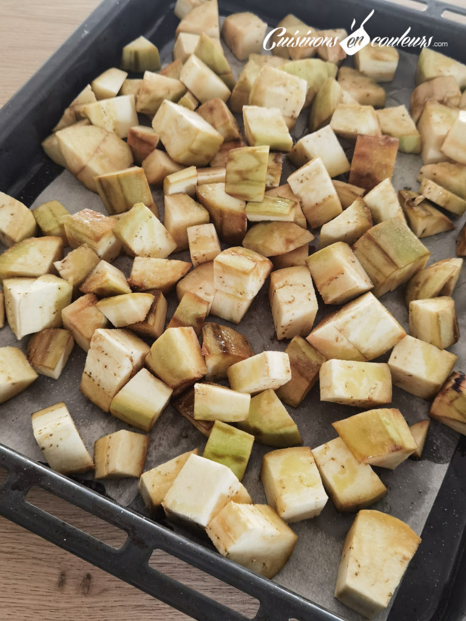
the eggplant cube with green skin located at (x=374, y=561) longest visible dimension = 3.7 centimetres
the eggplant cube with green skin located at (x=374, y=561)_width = 2.5 centimetres
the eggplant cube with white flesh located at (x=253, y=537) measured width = 2.4 centimetres
